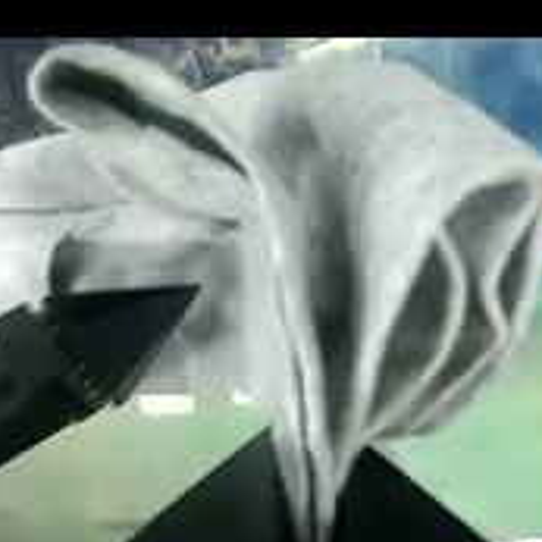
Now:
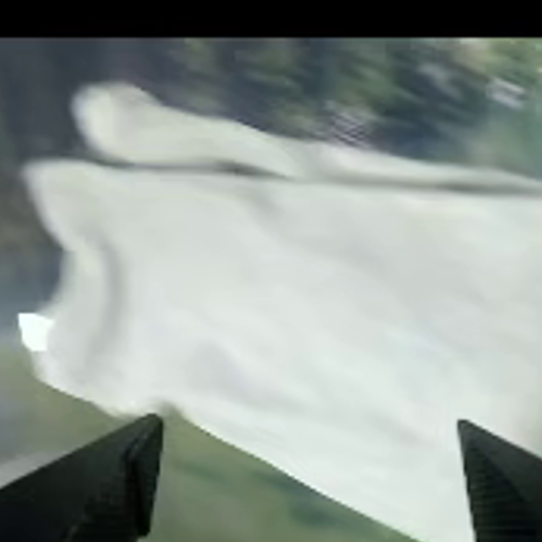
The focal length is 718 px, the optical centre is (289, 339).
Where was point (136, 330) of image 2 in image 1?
out of view
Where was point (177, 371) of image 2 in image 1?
out of view
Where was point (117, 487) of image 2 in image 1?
on the gripper
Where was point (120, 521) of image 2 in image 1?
on the gripper
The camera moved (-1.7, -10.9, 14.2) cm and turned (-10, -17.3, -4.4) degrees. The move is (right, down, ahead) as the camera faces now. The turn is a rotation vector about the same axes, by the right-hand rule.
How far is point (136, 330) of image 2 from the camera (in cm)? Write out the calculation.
In image 1: out of view, so can't triangulate
Estimated depth ≈ 38.9 cm
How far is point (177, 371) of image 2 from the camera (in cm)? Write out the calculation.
In image 1: out of view, so can't triangulate
Estimated depth ≈ 38.7 cm
